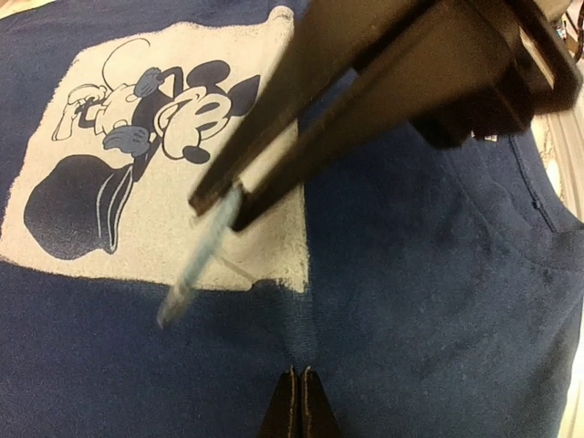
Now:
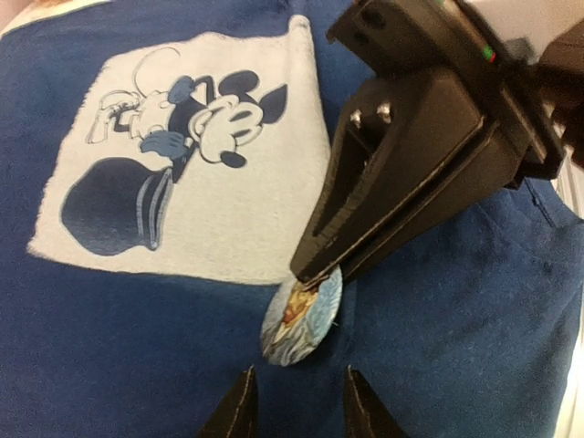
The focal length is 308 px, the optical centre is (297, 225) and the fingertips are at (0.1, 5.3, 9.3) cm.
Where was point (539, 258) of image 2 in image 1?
[539, 266]
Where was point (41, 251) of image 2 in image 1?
[6, 254]
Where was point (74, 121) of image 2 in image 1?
[42, 117]
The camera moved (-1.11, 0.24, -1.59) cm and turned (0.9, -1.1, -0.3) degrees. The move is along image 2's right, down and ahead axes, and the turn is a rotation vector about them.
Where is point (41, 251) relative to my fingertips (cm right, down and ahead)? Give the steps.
Match in image 1: (6, 254)
Lens distortion: too large to triangulate
Estimated depth ≈ 13.6 cm
Right of the camera ≈ -14.9 cm
Down from the camera ≈ 1.5 cm
From the fingertips = (right, down, depth) - fingertips = (-14.9, 1.5, 13.6) - (0.1, 5.3, 9.3) = (-15.0, -3.8, 4.3) cm
Between the fingers? no
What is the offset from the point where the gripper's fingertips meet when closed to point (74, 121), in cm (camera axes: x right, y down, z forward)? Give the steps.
Match in image 1: (42, 117)
Lens distortion: too large to triangulate
Estimated depth ≈ 17.0 cm
Right of the camera ≈ -15.8 cm
Down from the camera ≈ -7.3 cm
From the fingertips = (right, down, depth) - fingertips = (-15.8, -7.3, 17.0) - (0.1, 5.3, 9.3) = (-15.9, -12.6, 7.7) cm
Between the fingers? no
